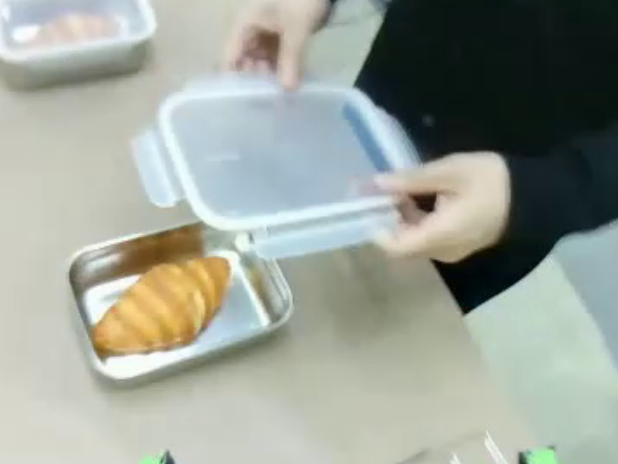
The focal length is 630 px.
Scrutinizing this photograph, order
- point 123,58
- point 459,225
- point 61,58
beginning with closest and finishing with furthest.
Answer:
point 459,225
point 61,58
point 123,58

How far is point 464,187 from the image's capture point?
498 millimetres

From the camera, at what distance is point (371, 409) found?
568mm

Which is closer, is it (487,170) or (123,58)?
(487,170)

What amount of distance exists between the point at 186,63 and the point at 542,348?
4.584ft

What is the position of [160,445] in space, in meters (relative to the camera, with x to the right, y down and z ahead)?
(-0.127, 0.180, 0.501)

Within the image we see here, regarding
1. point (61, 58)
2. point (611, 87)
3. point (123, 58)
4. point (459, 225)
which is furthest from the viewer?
point (123, 58)

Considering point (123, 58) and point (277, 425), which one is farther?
point (123, 58)

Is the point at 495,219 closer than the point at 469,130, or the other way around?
the point at 495,219

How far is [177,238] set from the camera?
574 millimetres

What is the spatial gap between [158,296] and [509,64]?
403 millimetres

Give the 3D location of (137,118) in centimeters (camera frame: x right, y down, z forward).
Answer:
(-19.6, -13.1, 69.4)

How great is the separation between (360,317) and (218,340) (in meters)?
0.146

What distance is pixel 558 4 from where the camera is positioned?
1.684ft

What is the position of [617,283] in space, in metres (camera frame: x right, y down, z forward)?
(1.066, 0.164, 1.986)

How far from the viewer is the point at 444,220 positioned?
1.609 feet

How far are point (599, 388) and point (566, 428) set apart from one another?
0.201m

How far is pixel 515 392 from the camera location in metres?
1.625

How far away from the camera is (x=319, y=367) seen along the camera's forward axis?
1.900 ft

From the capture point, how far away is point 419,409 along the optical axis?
0.579 m

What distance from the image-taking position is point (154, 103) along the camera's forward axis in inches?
28.17

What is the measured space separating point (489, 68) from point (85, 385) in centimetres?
49.5

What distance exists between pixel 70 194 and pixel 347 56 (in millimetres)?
1800
